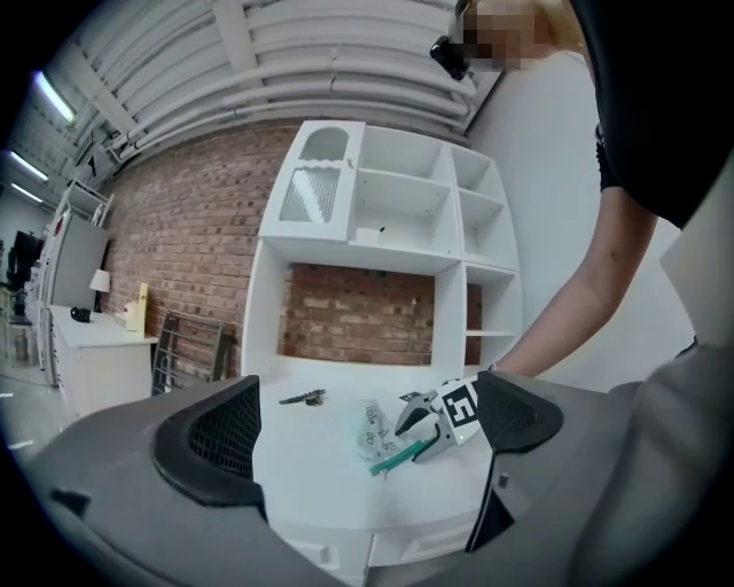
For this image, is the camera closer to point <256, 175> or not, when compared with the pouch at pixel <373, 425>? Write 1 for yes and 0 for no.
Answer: 0
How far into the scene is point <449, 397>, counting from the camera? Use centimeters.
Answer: 22.1 cm.
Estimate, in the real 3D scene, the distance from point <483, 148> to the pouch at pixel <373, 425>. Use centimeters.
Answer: 177.9 cm.
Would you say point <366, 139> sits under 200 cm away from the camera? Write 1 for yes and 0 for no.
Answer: 1
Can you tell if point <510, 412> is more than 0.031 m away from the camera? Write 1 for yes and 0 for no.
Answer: 1
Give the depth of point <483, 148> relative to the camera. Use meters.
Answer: 0.978 m.
